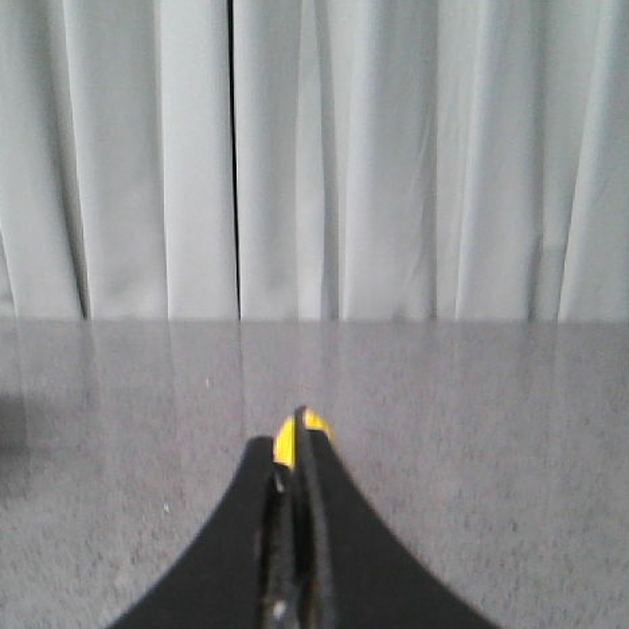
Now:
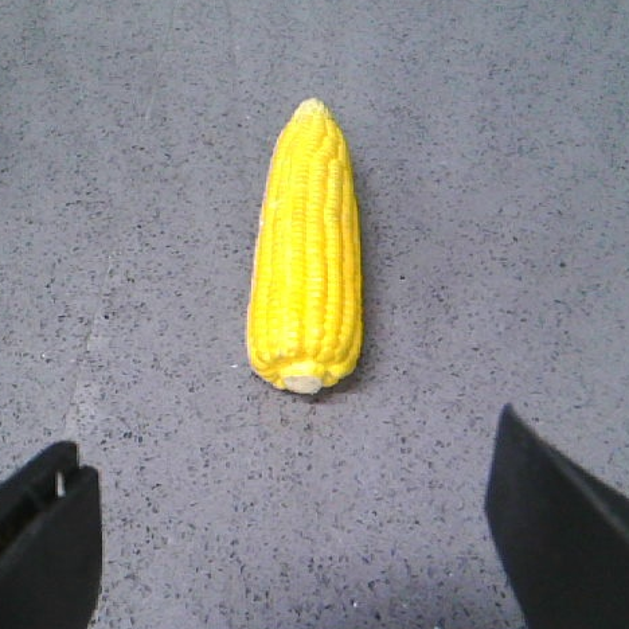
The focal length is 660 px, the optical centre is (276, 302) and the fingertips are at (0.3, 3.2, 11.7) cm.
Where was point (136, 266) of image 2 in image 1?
[161, 529]
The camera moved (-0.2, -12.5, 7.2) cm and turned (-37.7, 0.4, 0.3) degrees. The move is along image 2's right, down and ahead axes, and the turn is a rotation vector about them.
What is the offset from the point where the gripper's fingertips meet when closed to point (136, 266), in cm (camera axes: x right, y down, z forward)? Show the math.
Match in image 1: (161, 529)
Lens distortion: small
With the camera's turn undone = (161, 529) rotated by (37.7, -0.4, -0.3) degrees = (156, 79)
Disparity in y = 79 - 266 = -187 px
Pixels from centre = 79 - 302 = -223 px
Depth = (focal length * move down - pixels from centre * move ahead) / disparity = (660 * (-12.5) - (-223) * 7.2) / (-187) = (-8250 - (-1605.6)) / (-187) = -6644.4 / (-187) = 35.5 cm
Right of the camera = (x - centre x) * depth / focal length = (136 - 276) * 35.5 / 660 = -7.5 cm
Down from the camera = (y - centre y) * depth / focal length = (266 - 302) * 35.5 / 660 = -1.9 cm
From the fingertips = (right, down, depth) - fingertips = (-7.5, -1.9, 35.5) - (0.3, 3.2, 11.7) = (-7.8, -5.1, 23.8) cm
Between the fingers? no
